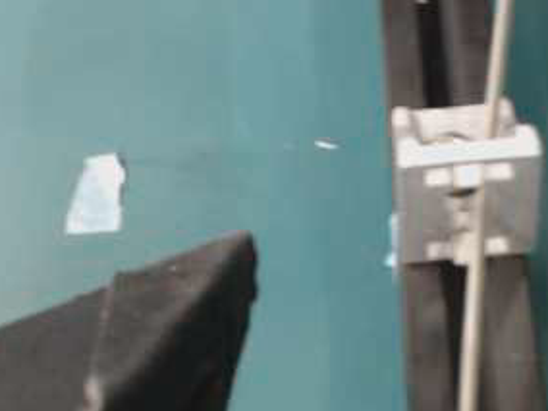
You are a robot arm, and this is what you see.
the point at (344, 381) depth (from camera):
0.224 meters
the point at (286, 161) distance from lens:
0.252 meters
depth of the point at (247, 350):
0.230 meters
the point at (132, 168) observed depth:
0.256 meters
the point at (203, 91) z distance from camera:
0.265 meters
